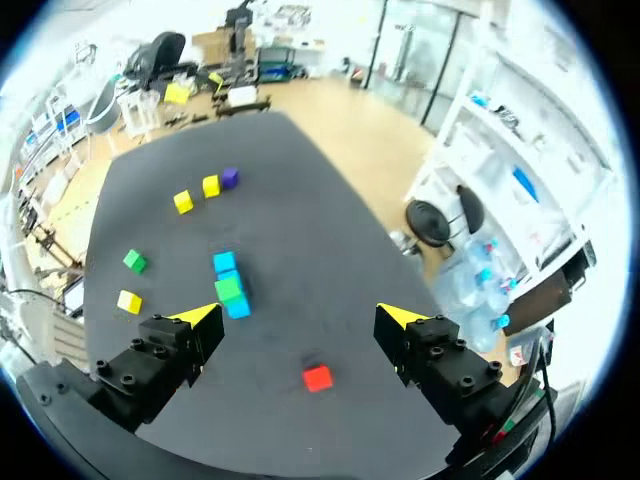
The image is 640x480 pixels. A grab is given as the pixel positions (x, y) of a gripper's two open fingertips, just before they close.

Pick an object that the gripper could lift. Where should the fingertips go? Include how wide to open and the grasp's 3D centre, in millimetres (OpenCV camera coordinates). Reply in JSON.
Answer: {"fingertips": [[174, 211], [195, 199]], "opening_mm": 54, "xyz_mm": [-263, -60, 401]}

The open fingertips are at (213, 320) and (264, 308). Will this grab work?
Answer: No

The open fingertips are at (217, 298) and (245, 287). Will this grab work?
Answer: Yes

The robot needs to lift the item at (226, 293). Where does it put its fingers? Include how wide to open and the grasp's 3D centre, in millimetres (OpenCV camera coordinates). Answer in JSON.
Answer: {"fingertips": [[218, 306], [250, 294]], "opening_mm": 53, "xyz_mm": [-105, 98, 285]}

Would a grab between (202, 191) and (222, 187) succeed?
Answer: Yes

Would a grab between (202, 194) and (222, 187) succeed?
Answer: Yes

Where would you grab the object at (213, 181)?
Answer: [[200, 192], [223, 186]]

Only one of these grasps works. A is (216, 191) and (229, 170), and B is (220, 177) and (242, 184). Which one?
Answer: B

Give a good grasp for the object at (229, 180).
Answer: [[220, 180], [240, 182]]

